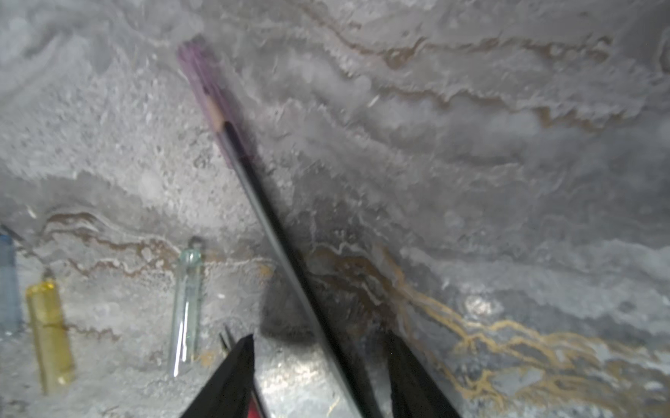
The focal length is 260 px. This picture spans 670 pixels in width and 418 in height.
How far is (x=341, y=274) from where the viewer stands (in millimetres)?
98

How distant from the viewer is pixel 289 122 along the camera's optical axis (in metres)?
0.096

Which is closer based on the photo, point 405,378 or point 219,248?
point 405,378

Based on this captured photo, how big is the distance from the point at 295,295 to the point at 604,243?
10.6 cm

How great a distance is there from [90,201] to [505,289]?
6.80 inches

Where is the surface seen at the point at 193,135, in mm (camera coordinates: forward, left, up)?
(101, 58, 28)

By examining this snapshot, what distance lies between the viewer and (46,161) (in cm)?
11.0

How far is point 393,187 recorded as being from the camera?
0.093 meters

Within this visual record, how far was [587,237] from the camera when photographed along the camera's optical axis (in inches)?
3.44

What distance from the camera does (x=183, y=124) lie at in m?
0.101

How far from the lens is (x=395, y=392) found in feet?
0.295

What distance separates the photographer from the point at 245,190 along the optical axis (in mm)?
100

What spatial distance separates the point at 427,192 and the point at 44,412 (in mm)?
209

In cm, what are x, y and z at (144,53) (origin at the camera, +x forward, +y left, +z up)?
(10.1, 7.9, 6.0)

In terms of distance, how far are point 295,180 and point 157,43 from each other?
7.8 centimetres

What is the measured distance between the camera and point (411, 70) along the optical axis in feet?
0.293

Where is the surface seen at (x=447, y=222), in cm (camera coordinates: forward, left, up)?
(9.2, -3.9, -0.4)

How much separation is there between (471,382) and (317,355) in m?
0.057

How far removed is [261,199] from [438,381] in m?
0.093

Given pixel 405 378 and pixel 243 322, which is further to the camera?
pixel 243 322
